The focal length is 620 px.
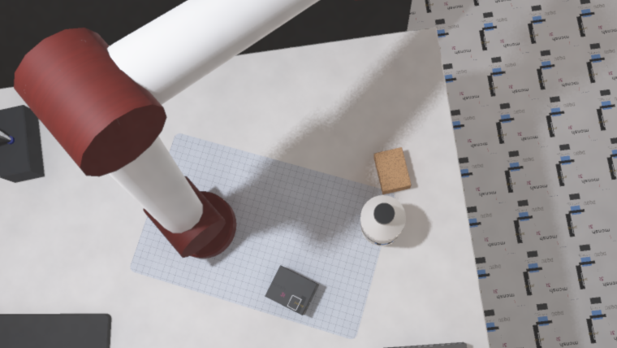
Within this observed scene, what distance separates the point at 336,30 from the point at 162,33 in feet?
3.456

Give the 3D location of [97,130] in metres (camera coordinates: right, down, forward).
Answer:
(-0.161, -0.033, 0.472)

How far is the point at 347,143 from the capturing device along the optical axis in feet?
3.483

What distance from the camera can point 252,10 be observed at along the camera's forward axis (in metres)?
0.566

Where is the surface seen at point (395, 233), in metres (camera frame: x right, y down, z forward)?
(0.129, 0.088, 0.911)

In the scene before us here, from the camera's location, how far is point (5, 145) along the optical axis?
106.0cm

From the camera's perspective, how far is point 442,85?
3.503 feet

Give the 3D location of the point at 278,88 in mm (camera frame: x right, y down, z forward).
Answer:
(-54, -151, 1093)

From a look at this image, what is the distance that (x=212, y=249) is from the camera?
1009mm

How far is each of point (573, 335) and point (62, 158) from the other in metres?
1.470

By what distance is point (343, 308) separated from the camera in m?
1.006

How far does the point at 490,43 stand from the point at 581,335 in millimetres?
931

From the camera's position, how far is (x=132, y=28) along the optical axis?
55.42 inches

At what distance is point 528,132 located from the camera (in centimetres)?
191.1

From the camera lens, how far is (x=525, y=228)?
185.4 centimetres
